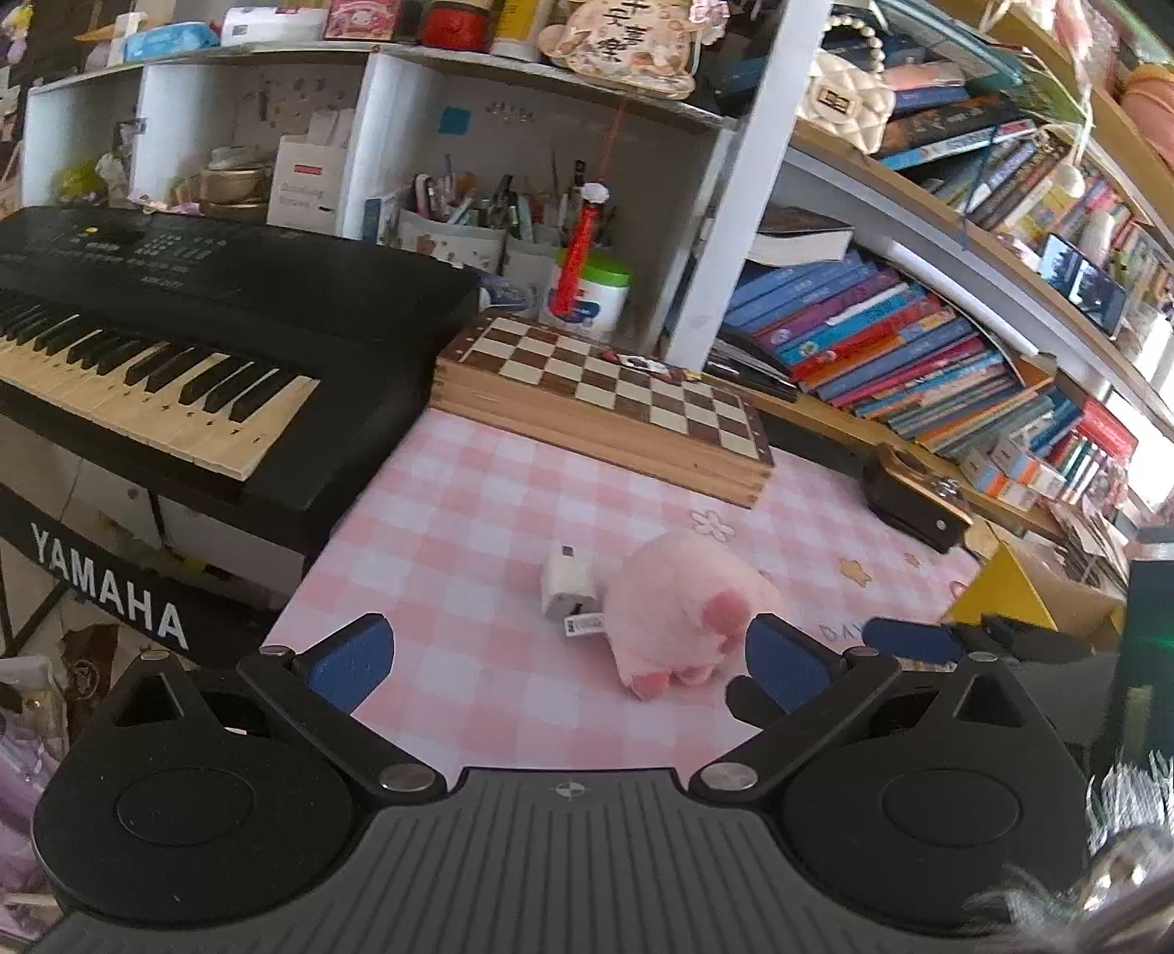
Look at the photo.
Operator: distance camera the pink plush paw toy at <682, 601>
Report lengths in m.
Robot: 0.244 m.
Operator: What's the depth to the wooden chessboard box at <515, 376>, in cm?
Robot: 41.7 cm.
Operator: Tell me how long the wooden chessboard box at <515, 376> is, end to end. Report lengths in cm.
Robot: 28.0 cm.
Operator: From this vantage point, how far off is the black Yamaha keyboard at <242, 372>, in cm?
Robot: 36.9 cm.
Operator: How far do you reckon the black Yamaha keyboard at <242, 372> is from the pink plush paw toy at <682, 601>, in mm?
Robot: 361 mm.
